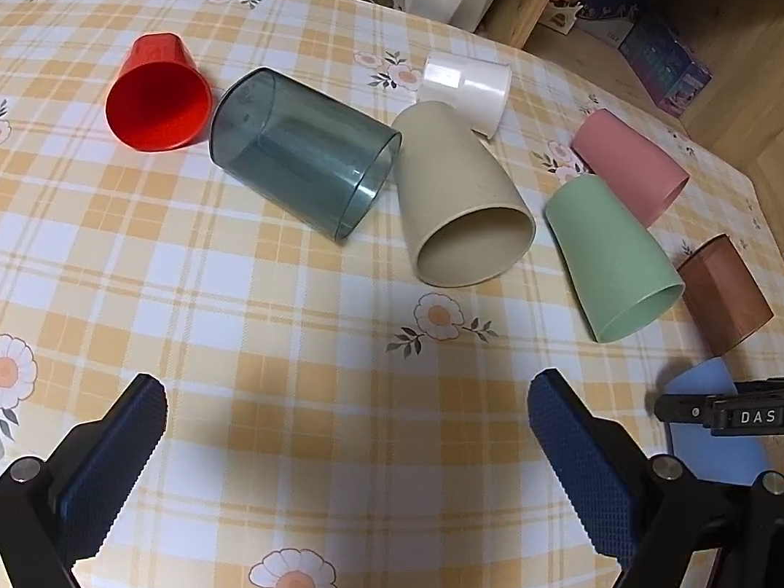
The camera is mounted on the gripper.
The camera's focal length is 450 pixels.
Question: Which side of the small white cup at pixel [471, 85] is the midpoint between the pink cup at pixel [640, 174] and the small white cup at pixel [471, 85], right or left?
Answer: Right.

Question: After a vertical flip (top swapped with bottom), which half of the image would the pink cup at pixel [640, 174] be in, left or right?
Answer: Right.

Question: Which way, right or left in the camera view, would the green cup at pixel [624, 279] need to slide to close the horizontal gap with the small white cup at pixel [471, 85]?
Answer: Left.

